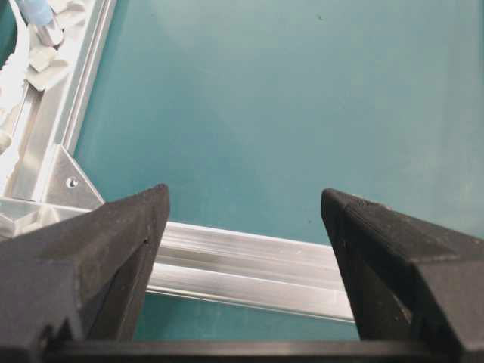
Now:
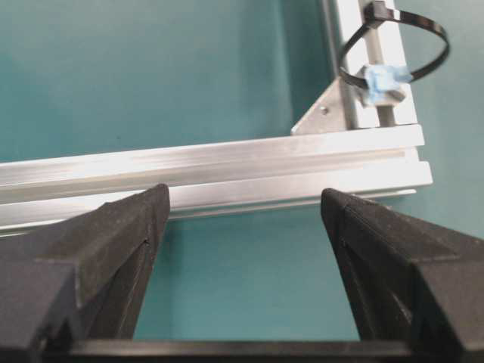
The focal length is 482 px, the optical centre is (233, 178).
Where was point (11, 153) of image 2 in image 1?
[203, 212]
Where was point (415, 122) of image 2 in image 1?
out of view
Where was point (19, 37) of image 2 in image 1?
[229, 98]
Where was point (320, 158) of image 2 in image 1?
out of view
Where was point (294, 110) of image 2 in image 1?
out of view
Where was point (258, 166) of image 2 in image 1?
hidden
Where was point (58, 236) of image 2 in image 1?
on the gripper
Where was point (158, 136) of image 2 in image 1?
hidden
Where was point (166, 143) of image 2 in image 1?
hidden
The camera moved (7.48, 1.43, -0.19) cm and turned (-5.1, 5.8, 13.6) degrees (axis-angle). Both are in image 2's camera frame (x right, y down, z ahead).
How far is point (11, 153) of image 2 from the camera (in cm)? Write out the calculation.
Match in image 1: (203, 212)
Lens distortion: small
Corrected for the turn = (203, 212) rotated by (5.1, -5.8, -13.6) degrees = (158, 181)
Disparity in x = 158 - 11 = 147 px
Pixels from centre = 158 - 233 = -75 px
Depth = (focal length × move right - pixels from centre × move ahead) / disparity = (482 × 7.48 - (-75) × (-0.19)) / 147 = (3605.36 - 14.25) / 147 = 3591.11 / 147 = 24.4 cm
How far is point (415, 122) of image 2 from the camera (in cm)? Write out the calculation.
Match in image 1: out of view, so can't triangulate
Estimated depth ≈ 22.6 cm
